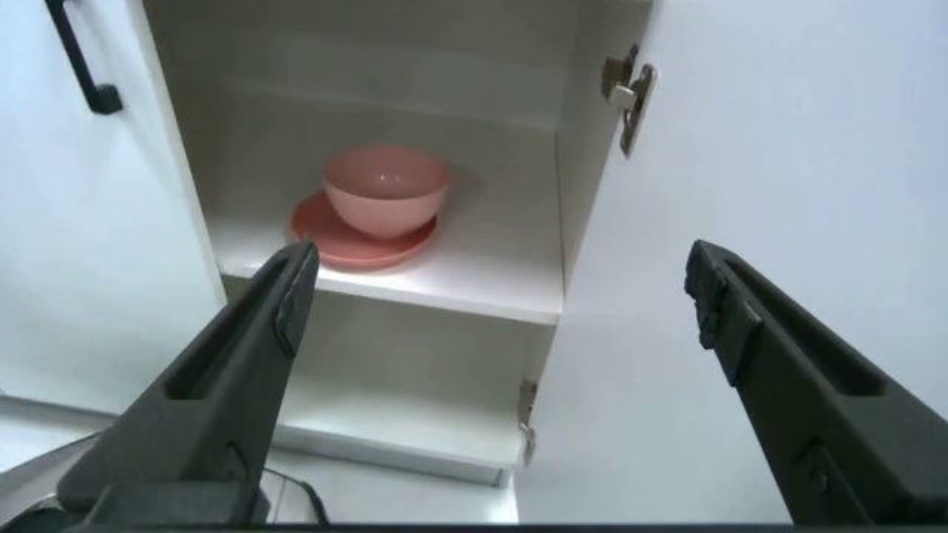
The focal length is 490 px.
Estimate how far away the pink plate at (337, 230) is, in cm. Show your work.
Real span ~ 15.5 cm
Opposite edges: (291, 219), (420, 250)
Span in pixels = sqrt((420 - 291)**2 + (250 - 219)**2) = 133 px
Depth = focal length * real span / span in pixels = 490 * 15.5 / 133 = 57.1 cm
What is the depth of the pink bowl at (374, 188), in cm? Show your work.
Real span ~ 13.6 cm
Opposite edges: (324, 176), (440, 205)
Span in pixels = sqrt((440 - 324)**2 + (205 - 176)**2) = 120 px
Depth = focal length * real span / span in pixels = 490 * 13.6 / 120 = 55.5 cm
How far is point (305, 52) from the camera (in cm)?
82.6
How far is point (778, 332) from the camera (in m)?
0.088
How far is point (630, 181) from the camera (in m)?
0.337
